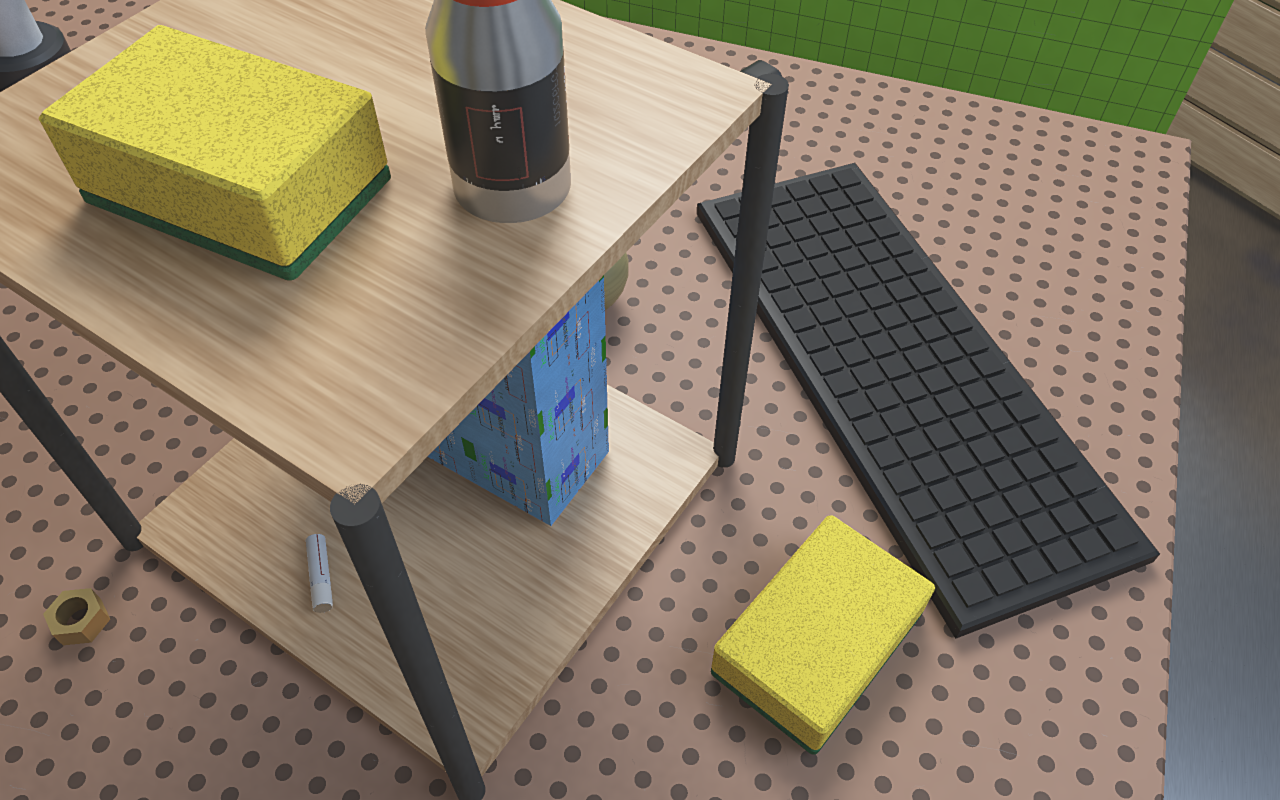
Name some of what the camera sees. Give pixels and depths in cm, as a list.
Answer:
- sponge [820,632]: 52.2 cm
- battery [319,573]: 55.5 cm

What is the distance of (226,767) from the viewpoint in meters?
0.512

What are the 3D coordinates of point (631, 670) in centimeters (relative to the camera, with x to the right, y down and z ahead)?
(-0.4, 14.3, 54.4)

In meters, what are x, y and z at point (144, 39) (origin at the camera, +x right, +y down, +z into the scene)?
(-0.176, -0.128, 0.364)

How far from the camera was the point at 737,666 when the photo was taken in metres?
0.512

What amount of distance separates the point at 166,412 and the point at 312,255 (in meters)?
0.355

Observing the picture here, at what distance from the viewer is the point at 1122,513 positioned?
58.9 centimetres

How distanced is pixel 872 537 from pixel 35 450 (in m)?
0.507

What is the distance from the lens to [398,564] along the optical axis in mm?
318

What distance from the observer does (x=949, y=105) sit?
840 millimetres

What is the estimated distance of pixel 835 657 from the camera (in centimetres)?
51.4

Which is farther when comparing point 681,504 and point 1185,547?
point 1185,547

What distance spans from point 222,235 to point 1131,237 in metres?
0.644

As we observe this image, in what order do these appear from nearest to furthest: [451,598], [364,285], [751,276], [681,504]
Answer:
1. [364,285]
2. [751,276]
3. [451,598]
4. [681,504]

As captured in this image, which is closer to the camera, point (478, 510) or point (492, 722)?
point (492, 722)

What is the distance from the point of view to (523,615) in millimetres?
552

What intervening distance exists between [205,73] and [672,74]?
6.93 inches

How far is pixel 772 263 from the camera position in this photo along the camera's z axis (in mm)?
705
